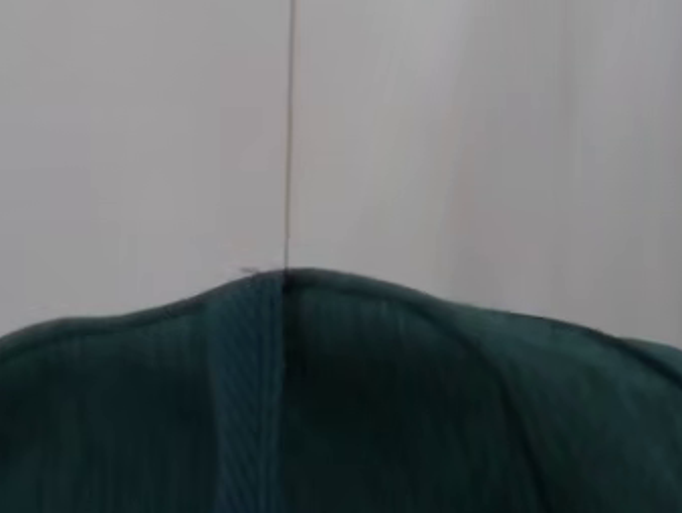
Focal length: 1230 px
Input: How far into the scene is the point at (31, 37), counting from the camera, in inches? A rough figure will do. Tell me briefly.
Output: From the lens, the point at (31, 37) is about 21 inches away.
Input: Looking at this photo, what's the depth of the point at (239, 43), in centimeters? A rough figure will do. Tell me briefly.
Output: The camera sees the point at (239, 43) at a depth of 66 centimeters.
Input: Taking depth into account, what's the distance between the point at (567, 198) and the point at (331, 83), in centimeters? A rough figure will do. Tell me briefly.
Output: The 3D distance between the point at (567, 198) and the point at (331, 83) comes to 33 centimeters.
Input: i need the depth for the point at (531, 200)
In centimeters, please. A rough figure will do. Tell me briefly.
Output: From the lens, the point at (531, 200) is about 93 centimeters away.
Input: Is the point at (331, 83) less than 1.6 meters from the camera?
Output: yes
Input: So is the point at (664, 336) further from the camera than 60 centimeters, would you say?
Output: yes
